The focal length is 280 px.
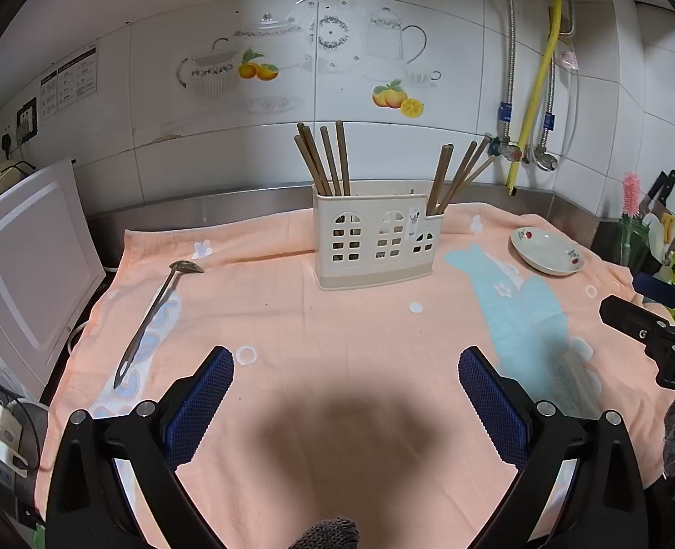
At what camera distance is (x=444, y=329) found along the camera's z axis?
347 millimetres

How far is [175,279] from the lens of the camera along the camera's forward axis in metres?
0.393

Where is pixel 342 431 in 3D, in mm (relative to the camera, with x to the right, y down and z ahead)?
(4, 148, 235)

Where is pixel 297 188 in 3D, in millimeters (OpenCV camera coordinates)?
(-69, -145, 456)

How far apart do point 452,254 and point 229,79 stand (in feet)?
1.678

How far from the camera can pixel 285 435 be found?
0.229 m

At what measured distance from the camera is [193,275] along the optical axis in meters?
0.409

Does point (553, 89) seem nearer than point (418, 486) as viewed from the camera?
No

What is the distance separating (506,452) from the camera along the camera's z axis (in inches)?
2.43

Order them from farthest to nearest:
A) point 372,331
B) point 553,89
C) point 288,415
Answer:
point 553,89, point 372,331, point 288,415

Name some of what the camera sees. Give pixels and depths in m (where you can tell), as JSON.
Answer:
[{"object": "cream utensil holder", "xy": [373, 235], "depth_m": 0.375}, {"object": "white appliance", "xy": [30, 267]}, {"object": "pink brush", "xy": [632, 194]}, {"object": "small white dish", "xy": [548, 251], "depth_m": 0.507}, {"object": "metal spoon", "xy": [141, 331], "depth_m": 0.304}]

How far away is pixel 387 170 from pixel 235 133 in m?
0.282

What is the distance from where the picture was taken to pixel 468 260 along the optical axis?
0.493 m

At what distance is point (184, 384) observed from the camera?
79 mm

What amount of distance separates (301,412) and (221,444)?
0.087 meters

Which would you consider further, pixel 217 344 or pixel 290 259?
pixel 290 259

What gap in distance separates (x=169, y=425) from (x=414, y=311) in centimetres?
35.2

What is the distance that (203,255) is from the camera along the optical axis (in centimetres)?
46.2
